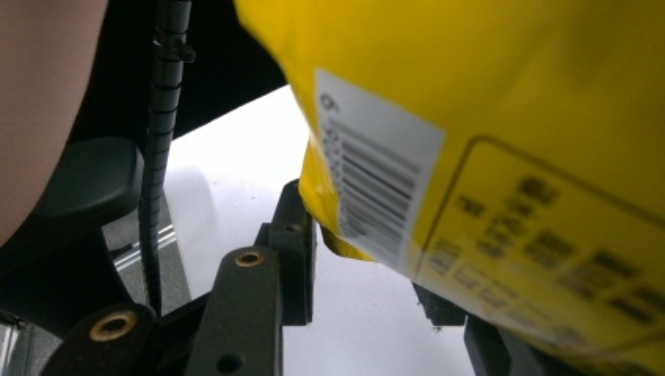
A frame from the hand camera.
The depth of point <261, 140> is 32.1 cm.
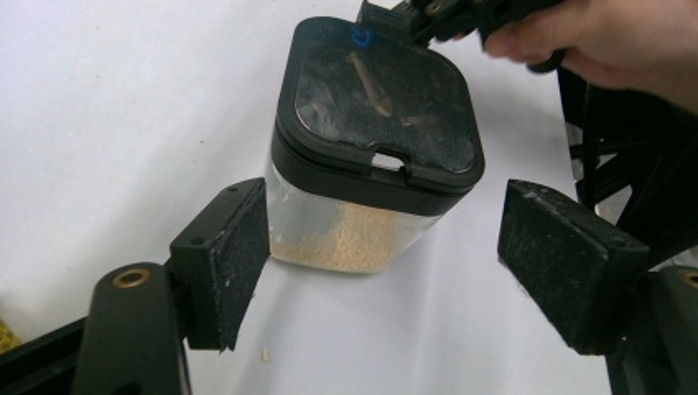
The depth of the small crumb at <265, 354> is 15.3 cm.
